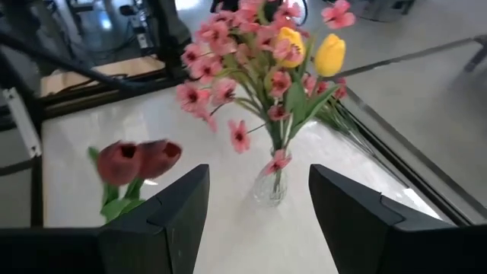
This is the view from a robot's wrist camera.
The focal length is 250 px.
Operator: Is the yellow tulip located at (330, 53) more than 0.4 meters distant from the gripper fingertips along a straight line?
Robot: No
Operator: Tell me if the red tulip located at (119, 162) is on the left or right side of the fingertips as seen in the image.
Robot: left
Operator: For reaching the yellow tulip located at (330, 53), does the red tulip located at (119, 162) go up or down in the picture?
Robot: up
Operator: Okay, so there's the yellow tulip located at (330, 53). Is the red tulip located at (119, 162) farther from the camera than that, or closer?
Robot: closer
